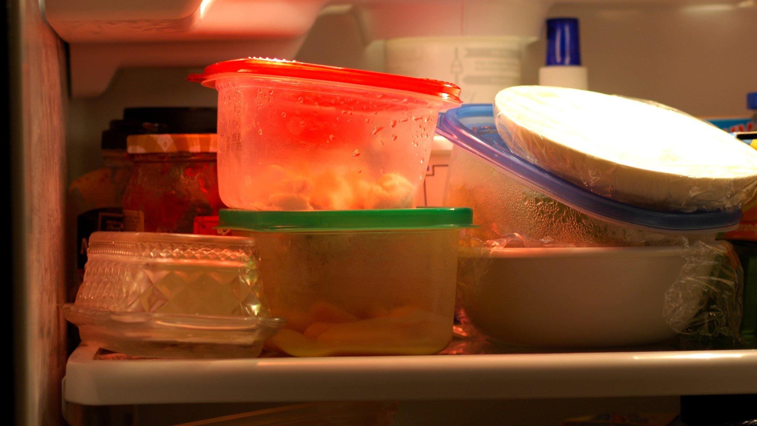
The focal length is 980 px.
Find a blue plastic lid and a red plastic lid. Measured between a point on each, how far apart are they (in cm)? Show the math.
Blue plastic lid: at (498, 154), depth ≈ 62.4 cm
Red plastic lid: at (328, 76), depth ≈ 58.8 cm
Offset in the image plane ≈ 11.6 cm
Depth offset = 62.4 − 58.8 = 3.6 cm
Total distance = √(offset in the image plane² + depth offset²) = √(11.6² + 3.6²) = 12.1 cm
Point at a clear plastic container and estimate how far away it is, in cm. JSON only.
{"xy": [322, 133], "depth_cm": 60.1}
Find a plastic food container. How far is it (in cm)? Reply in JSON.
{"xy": [551, 198], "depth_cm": 62.5}
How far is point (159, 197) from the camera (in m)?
0.677
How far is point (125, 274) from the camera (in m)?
0.574
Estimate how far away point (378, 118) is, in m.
0.614
